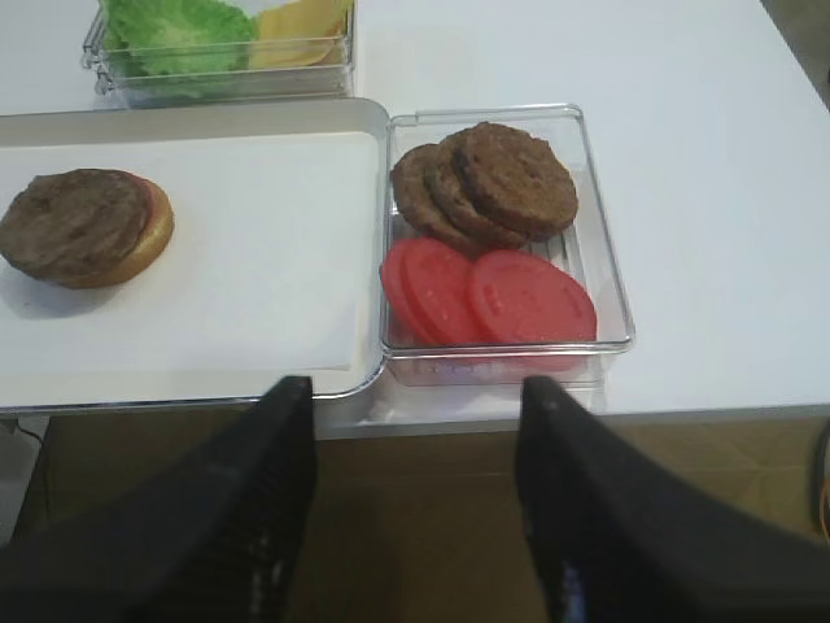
(1) how much further does the gripper need to advance to be level with the brown meat patty located at x=75, y=221
I need it in cm. No need to be exact.
Solution: About 29 cm.
(2) Is the brown meat patty located at x=75, y=221 on the left or right of the gripper as seen in the photo?
Solution: Left.
